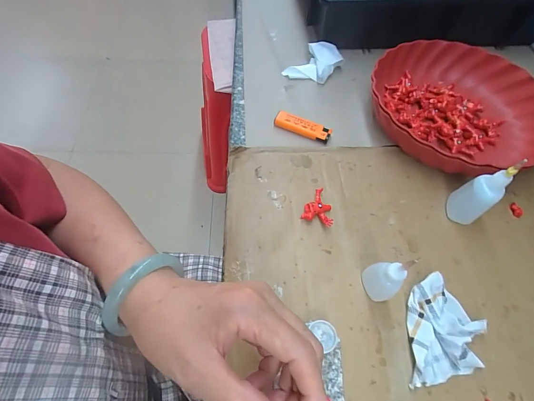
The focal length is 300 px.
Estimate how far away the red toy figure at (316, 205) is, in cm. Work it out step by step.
Endpoints: (322, 188), (323, 224)
Physical span ≈ 4.3 cm
Span in pixels = √((323 − 322)² + (224 − 188)²) = 36 px
Distance from the camera = focal length × physical span ÷ span in pixels = 300 × 4.3 ÷ 36 = 35.8 cm
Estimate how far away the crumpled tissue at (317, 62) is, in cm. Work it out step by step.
Endpoints: (328, 42), (293, 79)
Physical span ≈ 8.0 cm
Span in pixels = √((328 − 293)² + (79 − 42)²) = 51 px
Distance from the camera = focal length × physical span ÷ span in pixels = 300 × 8.0 ÷ 51 = 47.1 cm
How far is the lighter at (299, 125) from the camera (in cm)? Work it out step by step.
Endpoints: (275, 117), (329, 137)
Physical span ≈ 8.0 cm
Span in pixels = √((329 − 275)² + (137 − 117)²) = 58 px
Distance from the camera = focal length × physical span ÷ span in pixels = 300 × 8.0 ÷ 58 = 41.4 cm
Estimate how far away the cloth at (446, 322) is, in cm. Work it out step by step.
Endpoints: (437, 271), (437, 384)
Physical span ≈ 11.1 cm
Span in pixels = 384 − 271 = 113 px
Distance from the camera = focal length × physical span ÷ span in pixels = 300 × 11.1 ÷ 113 = 29.5 cm
